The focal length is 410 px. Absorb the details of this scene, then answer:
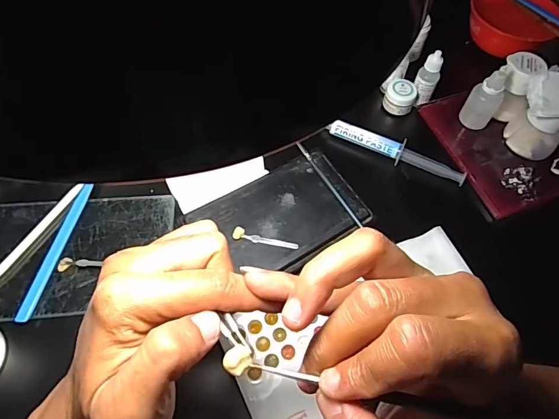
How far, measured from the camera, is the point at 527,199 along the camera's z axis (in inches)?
15.03

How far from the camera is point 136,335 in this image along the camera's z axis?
0.635 feet

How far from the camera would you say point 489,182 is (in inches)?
15.64

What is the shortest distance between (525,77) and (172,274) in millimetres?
374

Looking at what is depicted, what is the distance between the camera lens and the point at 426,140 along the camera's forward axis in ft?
1.48

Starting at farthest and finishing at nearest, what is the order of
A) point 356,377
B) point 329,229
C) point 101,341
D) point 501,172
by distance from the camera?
point 501,172
point 329,229
point 101,341
point 356,377

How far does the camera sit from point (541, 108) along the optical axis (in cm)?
35.1

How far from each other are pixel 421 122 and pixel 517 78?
0.338 feet

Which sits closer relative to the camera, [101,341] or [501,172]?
[101,341]

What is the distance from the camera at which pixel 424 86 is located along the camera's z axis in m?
0.42

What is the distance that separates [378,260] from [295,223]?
0.19 m

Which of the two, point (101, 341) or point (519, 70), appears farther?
point (519, 70)

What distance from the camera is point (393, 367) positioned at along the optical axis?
0.512 feet

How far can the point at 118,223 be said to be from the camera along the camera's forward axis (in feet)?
1.22

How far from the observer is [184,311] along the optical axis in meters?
0.20

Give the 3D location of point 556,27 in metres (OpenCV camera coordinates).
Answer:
(0.322, -0.211, 0.438)

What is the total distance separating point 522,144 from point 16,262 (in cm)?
48.3

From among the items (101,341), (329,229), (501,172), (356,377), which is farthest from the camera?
(501,172)

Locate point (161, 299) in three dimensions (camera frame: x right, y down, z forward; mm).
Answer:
(-53, 39, 193)

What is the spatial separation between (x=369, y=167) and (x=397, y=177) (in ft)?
0.10

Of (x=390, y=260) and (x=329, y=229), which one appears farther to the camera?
(x=329, y=229)

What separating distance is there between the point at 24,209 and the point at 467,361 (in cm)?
37.2

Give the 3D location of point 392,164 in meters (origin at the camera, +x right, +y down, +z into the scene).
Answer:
(0.114, -0.047, 0.405)
